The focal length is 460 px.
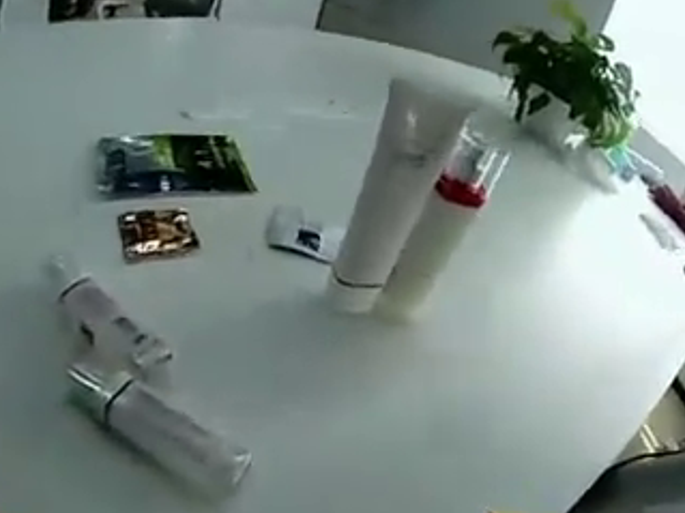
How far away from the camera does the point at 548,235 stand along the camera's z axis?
618mm

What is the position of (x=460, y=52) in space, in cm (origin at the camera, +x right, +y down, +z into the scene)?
(83.3, -137.2, 276.8)

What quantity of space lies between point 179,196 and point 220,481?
0.281m

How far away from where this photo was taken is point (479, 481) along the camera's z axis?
0.280 m

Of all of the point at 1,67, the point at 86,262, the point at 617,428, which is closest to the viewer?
the point at 86,262

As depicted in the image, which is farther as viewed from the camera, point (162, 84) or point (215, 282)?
point (162, 84)

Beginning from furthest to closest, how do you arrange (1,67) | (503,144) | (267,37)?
(267,37)
(503,144)
(1,67)

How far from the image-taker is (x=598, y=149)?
1.018 meters

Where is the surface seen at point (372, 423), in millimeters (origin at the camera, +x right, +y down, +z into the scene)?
(23, 110, 288)

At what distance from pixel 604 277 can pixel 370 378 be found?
473mm

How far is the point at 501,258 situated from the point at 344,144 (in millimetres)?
251

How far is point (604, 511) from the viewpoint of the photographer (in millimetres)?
285

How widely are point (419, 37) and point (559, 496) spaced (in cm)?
323.9

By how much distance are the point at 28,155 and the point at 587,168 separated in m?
1.134

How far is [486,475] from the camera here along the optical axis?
11.23 inches

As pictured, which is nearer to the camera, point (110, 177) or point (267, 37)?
point (110, 177)

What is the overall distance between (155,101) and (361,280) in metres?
0.407

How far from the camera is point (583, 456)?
0.328 meters

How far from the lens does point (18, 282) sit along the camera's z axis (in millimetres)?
274

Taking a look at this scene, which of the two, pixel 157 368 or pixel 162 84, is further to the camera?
pixel 162 84

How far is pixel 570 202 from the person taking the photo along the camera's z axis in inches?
30.40

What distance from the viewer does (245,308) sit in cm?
32.9

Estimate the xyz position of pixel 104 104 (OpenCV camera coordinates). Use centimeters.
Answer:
(-30.1, -21.2, 51.4)
